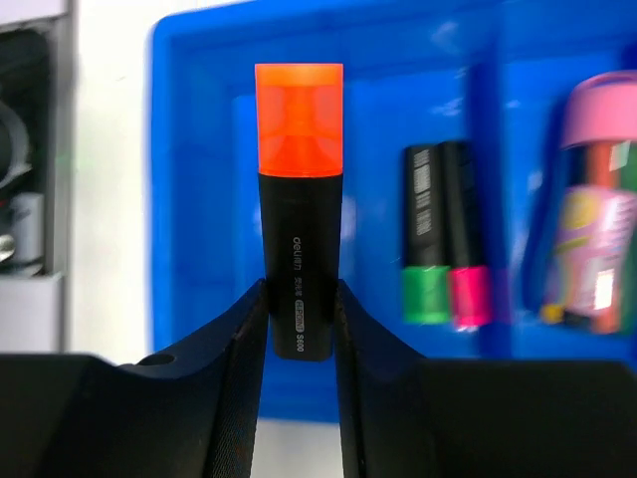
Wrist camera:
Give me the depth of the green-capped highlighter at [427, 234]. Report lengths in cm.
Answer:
I'd estimate 21.8 centimetres.
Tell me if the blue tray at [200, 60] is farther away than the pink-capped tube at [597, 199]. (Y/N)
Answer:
Y.
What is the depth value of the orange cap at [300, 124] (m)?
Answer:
0.108 metres, roughly.
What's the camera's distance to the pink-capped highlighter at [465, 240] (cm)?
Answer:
Somewhere near 21.4 centimetres.
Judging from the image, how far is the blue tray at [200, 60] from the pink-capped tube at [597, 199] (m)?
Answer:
Best guess: 0.223 metres.
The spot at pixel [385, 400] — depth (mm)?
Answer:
Roughly 46 millimetres.
